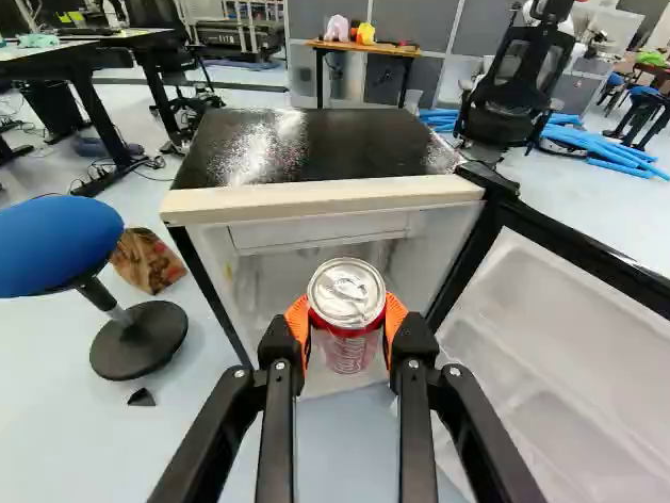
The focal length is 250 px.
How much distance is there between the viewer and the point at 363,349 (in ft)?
0.622

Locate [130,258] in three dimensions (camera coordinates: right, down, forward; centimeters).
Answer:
(-87.7, 3.1, 112.3)

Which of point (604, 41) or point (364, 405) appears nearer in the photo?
point (364, 405)

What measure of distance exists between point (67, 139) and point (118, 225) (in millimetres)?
2782

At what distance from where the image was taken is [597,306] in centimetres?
29.7

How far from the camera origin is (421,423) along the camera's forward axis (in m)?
0.096

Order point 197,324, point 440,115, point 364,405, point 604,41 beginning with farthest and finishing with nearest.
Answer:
point 440,115 > point 604,41 > point 197,324 > point 364,405

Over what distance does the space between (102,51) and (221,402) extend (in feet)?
7.874

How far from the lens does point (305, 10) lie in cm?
259.0

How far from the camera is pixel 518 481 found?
2.94 inches

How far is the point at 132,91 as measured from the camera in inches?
138.61

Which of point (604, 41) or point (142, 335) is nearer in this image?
point (142, 335)

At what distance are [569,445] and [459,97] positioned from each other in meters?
3.459

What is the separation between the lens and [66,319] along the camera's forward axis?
1.064m

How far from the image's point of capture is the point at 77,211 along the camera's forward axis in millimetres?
640

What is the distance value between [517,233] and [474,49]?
3.263 metres

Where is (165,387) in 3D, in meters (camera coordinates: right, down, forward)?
(-0.582, 0.468, 0.877)

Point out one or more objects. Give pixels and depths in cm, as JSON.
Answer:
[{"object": "drink can", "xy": [347, 297], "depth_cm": 17.5}, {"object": "open fridge", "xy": [312, 143], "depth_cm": 47.0}]
